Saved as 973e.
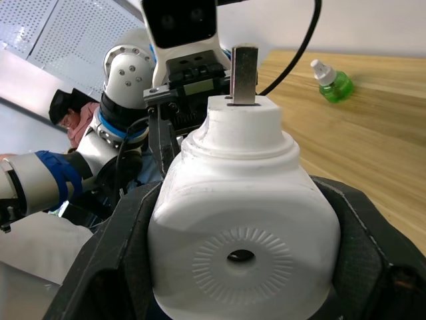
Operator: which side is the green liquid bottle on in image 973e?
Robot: right
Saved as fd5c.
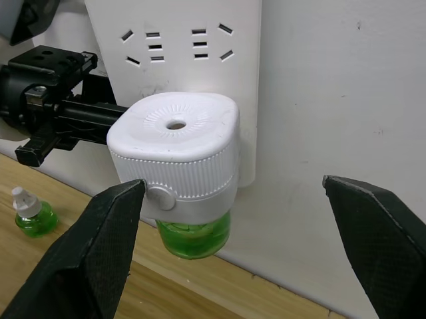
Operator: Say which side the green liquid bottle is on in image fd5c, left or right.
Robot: left
